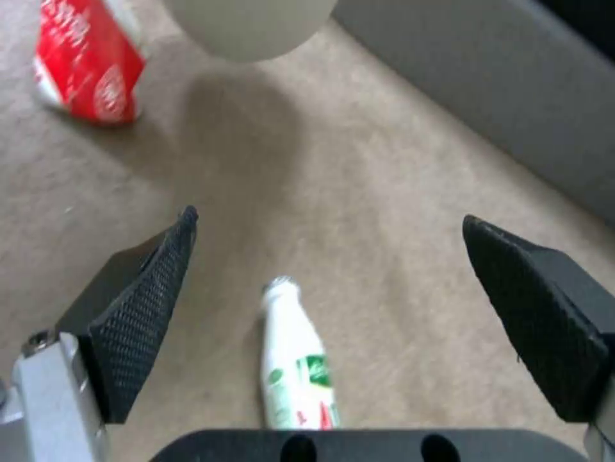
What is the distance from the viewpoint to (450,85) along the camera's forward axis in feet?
1.885

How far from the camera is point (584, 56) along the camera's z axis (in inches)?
19.29

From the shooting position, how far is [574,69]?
502mm

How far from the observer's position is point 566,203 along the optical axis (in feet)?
1.884

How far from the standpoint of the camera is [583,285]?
0.262ft

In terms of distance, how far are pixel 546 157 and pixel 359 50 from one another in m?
0.389

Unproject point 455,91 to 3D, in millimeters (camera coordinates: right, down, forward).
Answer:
(275, -196, 577)

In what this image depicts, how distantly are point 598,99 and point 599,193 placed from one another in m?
0.150

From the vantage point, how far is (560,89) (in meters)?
0.521

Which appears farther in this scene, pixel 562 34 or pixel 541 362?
pixel 562 34

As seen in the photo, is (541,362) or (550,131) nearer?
(541,362)

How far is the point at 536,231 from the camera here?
478 millimetres

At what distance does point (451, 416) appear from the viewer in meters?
0.267

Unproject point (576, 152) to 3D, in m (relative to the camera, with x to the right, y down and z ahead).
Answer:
(0.491, -0.107, 0.561)

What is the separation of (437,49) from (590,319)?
22.41 inches

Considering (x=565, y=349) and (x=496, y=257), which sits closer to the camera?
(x=565, y=349)

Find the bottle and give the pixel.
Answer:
[295, 359]
